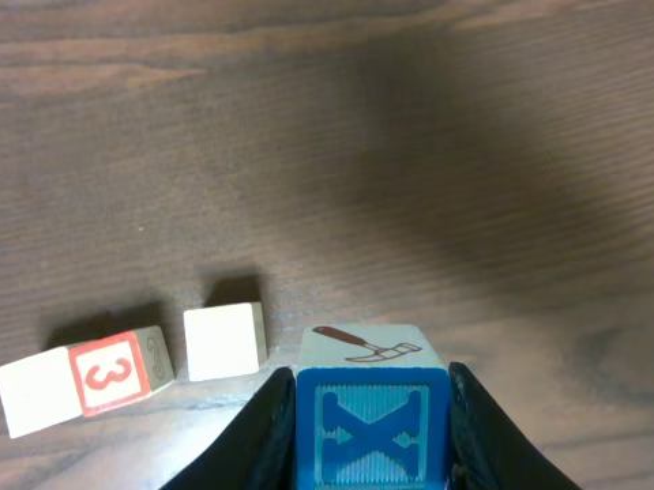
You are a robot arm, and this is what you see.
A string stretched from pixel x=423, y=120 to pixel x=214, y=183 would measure 11.6 cm.
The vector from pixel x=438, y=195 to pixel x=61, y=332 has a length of 20.3 cm.
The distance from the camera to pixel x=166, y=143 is 24.0 cm.
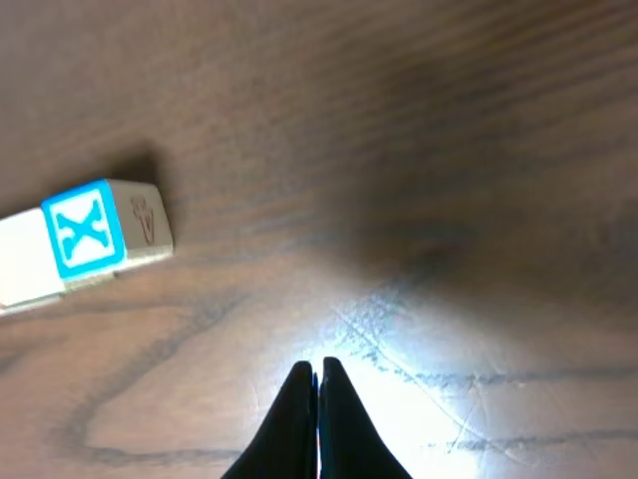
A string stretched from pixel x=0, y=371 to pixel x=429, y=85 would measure 22.7 cm.
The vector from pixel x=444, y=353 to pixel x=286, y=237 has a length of 7.0 cm.
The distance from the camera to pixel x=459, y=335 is 15.0 cm.
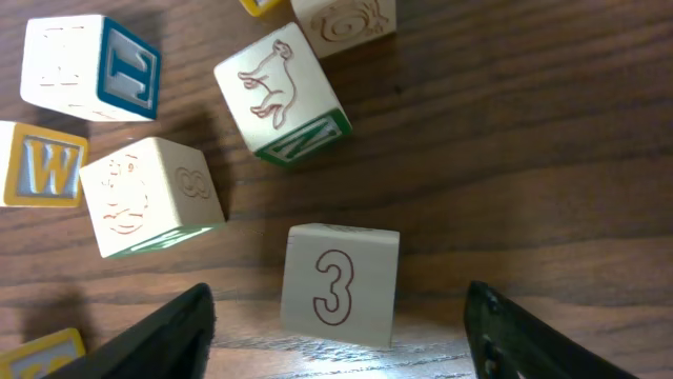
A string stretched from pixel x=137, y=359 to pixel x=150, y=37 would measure 13.3 cm.
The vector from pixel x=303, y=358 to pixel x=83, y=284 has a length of 9.8 cm.
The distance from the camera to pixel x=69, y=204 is 13.9 cm.
